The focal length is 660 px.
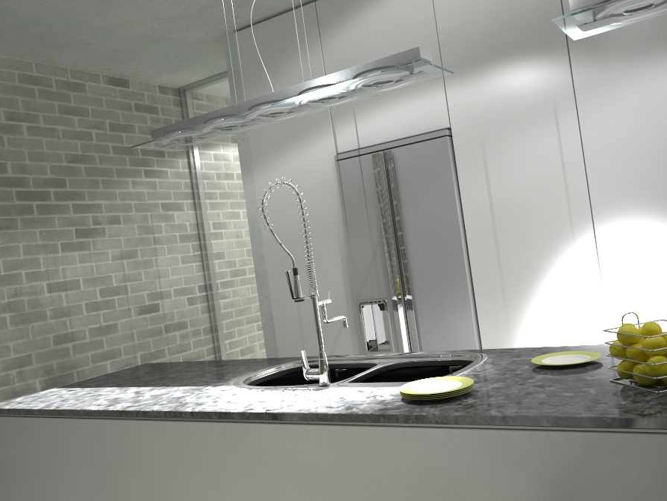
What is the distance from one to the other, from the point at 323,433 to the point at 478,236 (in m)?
1.97

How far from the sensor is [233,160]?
5.36 m

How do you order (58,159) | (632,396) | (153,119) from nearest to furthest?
(632,396) → (58,159) → (153,119)

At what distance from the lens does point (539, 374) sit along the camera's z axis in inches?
79.0

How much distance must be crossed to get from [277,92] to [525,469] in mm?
1764

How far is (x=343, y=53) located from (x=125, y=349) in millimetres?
2625

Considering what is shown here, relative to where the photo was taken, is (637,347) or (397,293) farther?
(397,293)

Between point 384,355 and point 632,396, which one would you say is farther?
point 384,355

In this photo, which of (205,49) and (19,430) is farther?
(205,49)

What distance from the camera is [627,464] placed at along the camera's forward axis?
4.80 feet

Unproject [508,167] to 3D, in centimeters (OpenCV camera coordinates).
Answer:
(92, -44, 348)

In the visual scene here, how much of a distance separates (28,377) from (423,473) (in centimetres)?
331

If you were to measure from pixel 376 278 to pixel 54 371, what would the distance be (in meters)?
2.22

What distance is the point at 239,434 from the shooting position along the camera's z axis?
2.09 metres

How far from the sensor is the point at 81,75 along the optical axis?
15.9ft

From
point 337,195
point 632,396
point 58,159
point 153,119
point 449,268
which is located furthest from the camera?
point 153,119

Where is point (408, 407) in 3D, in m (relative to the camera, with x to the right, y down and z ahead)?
(0.21, 0.43, 1.83)

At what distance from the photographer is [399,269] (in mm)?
3836

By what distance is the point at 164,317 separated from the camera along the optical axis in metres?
5.21

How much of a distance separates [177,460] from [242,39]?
3003 millimetres

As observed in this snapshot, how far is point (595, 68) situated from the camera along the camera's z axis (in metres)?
3.21

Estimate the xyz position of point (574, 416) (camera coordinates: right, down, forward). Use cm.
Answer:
(56, 38, 152)

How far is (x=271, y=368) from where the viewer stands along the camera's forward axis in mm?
2839
